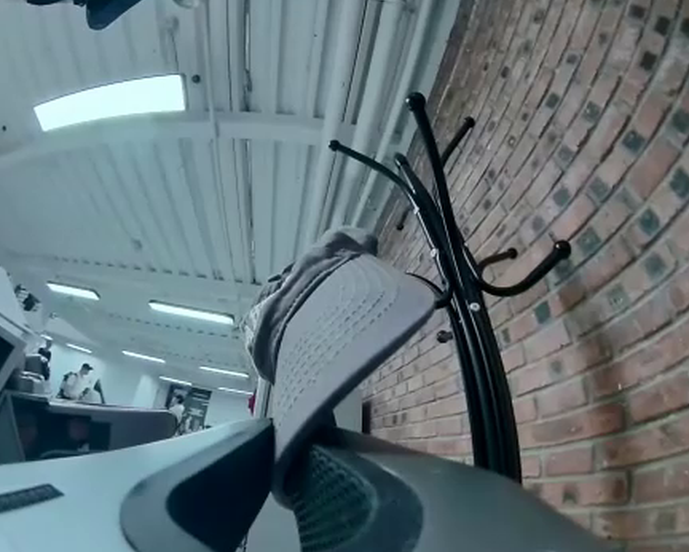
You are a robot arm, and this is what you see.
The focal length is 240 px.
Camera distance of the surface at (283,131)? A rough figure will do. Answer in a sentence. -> The surface at (283,131) lies at roughly 1.3 metres from the camera.
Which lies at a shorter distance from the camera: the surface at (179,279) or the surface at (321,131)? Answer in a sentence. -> In the depth comparison of the surface at (179,279) and the surface at (321,131), the closer one is the surface at (321,131).
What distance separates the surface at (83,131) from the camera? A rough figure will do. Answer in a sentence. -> Along the camera's viewing axis, the surface at (83,131) is 1.0 metres out.
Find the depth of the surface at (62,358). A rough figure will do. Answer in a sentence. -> The depth of the surface at (62,358) is 2.7 metres.
